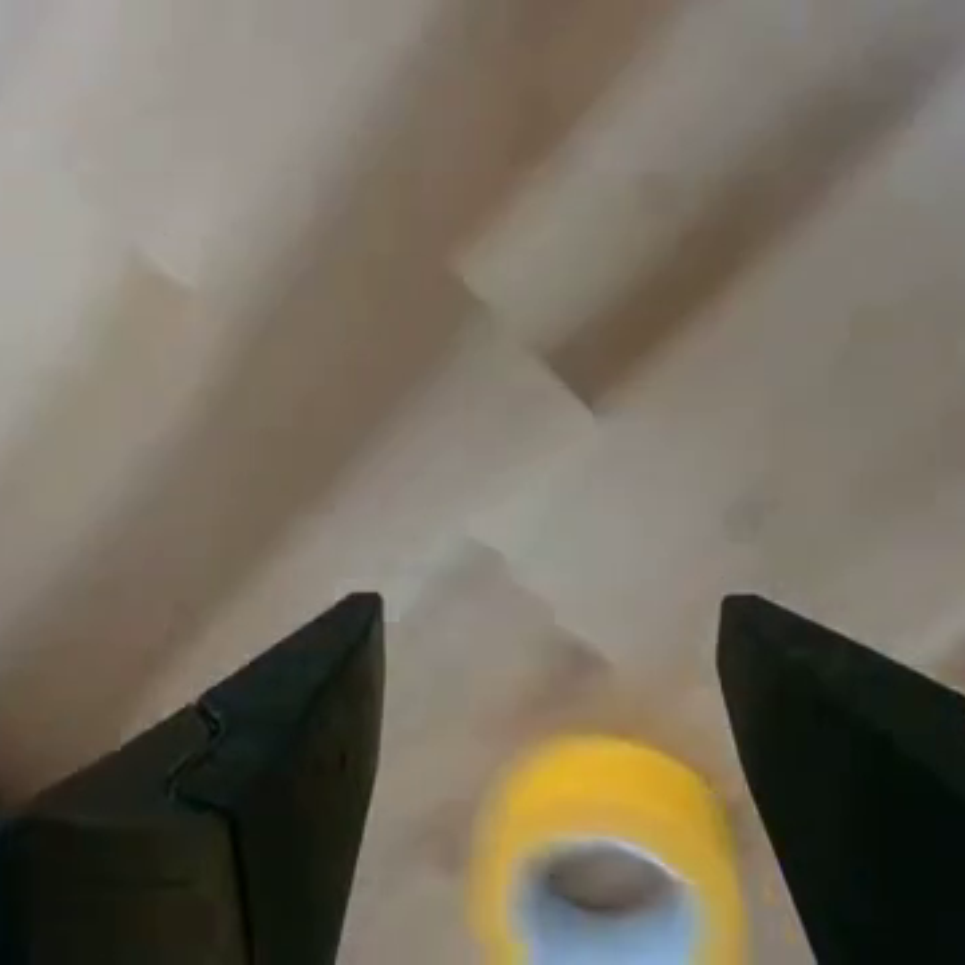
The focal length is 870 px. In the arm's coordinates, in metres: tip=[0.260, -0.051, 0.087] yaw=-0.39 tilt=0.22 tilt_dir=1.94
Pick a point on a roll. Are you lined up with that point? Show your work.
Roll: pixel (604, 856)
Where the gripper would land: (577, 499)
Error right in the picture ≈ 0.008 m
Error up in the picture ≈ -0.080 m
Picture right, in the arm's axes = (cos(yaw), sin(yaw)) = (cos(-0.39), sin(-0.39)) = (0.925, -0.380)
Picture up, in the arm's axes = (-sin(yaw), cos(yaw)) = (0.380, 0.925)
Move = error right × picture right + error up × picture up = 0.008 × (0.925, -0.380) + (-0.080) × (0.380, 0.925) = (-0.023, -0.077) m
Goal = tip + move = (0.260, -0.051) + (-0.023, -0.077) = (0.237, -0.128) m
Length of the move = √((-0.023)² + (-0.077)²) = 0.080 m
Lined up (within 0.02 m)? 0.080 ≥ 0.02, so no
